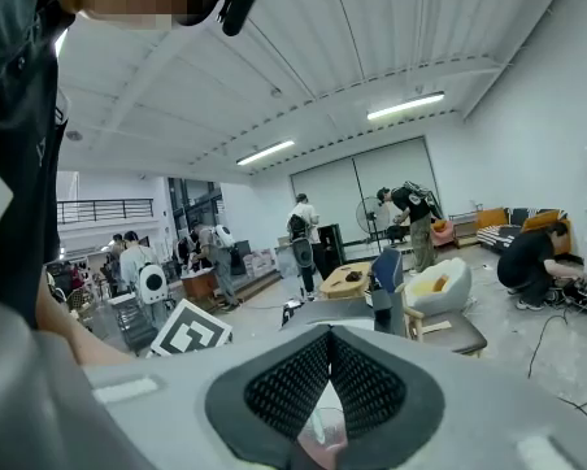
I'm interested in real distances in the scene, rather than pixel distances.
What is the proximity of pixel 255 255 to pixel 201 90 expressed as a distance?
3939mm

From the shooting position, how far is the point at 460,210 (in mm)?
3332

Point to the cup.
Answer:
(316, 436)

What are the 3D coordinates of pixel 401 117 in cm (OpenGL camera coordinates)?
(218.9, 250.8, -334.2)

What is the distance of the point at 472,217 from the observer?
9.655 feet

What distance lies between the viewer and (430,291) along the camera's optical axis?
1610 millimetres

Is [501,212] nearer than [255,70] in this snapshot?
No

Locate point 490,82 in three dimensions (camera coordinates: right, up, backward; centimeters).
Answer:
(288.1, 240.3, -159.6)

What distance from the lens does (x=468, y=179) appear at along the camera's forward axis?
312.5cm

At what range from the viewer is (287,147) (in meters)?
4.263

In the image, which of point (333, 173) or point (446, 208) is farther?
point (333, 173)

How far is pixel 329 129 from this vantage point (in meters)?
3.638

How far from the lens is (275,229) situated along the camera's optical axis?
5392 mm

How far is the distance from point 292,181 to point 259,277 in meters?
2.590

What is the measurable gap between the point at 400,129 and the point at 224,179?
14.197 ft

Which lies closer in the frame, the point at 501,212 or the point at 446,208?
the point at 501,212

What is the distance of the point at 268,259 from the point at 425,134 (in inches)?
196.61

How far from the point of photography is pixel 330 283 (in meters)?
2.145
